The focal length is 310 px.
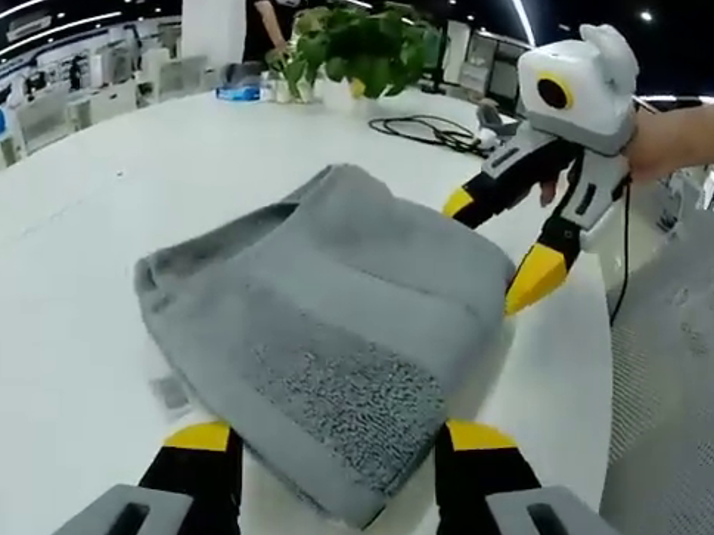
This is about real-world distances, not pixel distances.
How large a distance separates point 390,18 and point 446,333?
2.251 feet

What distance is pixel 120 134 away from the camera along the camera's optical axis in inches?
19.54

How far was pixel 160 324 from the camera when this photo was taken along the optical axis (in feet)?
0.47

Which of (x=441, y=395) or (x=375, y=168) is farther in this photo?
(x=375, y=168)

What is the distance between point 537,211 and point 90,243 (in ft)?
1.80

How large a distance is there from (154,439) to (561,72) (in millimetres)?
304

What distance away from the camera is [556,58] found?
0.13 metres

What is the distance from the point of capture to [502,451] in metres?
0.08

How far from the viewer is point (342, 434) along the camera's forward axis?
3.70 inches

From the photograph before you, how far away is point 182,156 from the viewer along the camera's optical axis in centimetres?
38.2

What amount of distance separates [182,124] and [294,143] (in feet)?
0.99

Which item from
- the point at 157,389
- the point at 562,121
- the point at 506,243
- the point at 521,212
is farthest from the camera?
the point at 521,212

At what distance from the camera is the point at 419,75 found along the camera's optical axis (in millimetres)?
585

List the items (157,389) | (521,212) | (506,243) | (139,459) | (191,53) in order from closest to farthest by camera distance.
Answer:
(139,459)
(157,389)
(506,243)
(521,212)
(191,53)

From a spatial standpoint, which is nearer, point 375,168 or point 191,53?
point 375,168

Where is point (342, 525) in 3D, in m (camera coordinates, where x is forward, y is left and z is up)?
(0.099, 0.006, -0.109)

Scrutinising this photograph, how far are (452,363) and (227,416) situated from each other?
0.302 feet

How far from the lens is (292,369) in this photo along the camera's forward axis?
115mm

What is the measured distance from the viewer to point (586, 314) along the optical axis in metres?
0.23

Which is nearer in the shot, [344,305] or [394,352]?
[394,352]

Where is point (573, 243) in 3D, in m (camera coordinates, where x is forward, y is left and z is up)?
(0.151, -0.126, 0.015)

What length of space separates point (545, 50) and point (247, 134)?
463 millimetres

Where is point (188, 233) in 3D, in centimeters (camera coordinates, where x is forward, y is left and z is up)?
(24.2, 14.6, 3.1)
